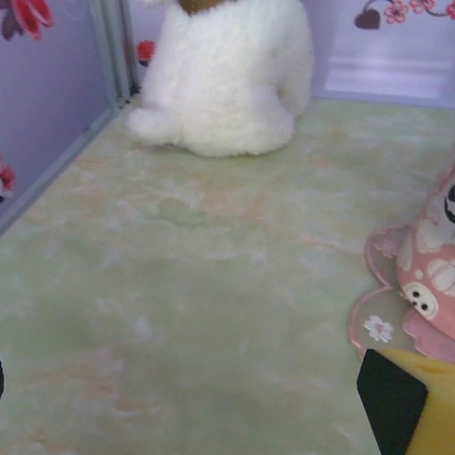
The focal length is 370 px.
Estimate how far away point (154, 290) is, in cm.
22.9
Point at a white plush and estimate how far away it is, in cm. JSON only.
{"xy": [227, 76], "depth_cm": 27.3}
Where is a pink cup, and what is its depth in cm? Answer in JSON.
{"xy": [453, 237], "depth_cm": 16.1}
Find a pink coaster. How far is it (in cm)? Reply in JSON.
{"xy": [382, 322], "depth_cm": 19.9}
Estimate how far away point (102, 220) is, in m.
0.279
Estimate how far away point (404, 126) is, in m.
0.341
